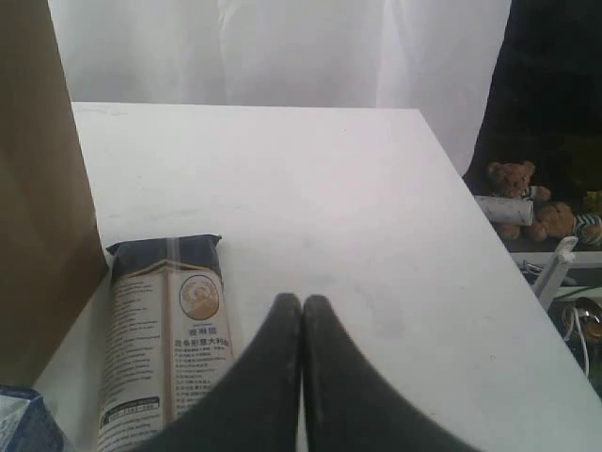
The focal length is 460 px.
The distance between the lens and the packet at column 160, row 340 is 32.8 centimeters.
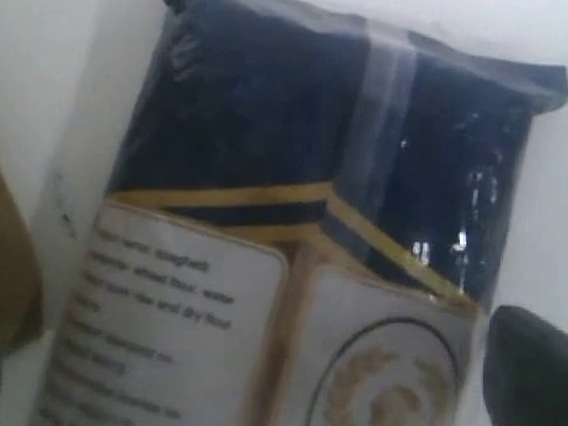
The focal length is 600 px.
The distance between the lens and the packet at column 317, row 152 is 11.7 centimeters.
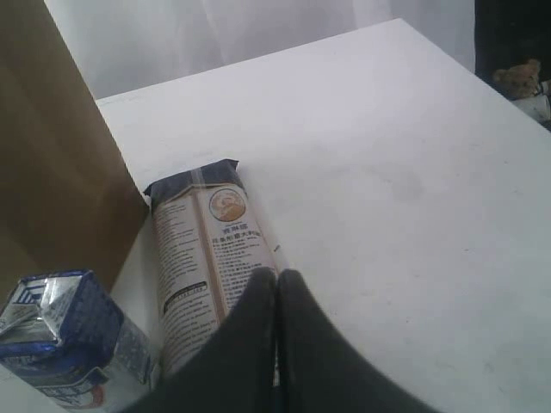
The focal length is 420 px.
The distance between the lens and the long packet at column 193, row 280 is 30.4 centimeters.
